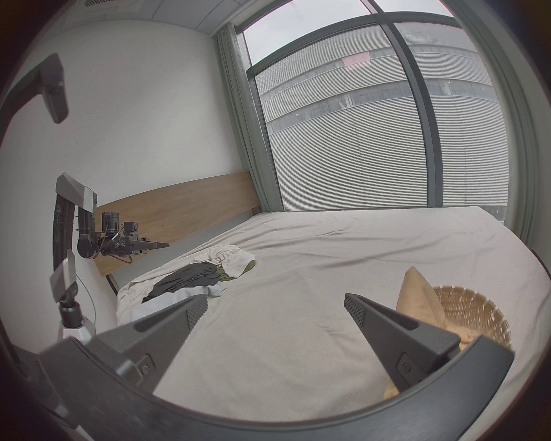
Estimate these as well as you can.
Quick one: depth of pixel (188, 146)?
1.084 meters
Which one is less deep in the scene, pixel (399, 198) or pixel (382, 290)?
Pixel (382, 290)
i need the depth for pixel (376, 190)
1.024 meters
Which lies at the greater depth: pixel (216, 282) or pixel (254, 147)?
Pixel (254, 147)
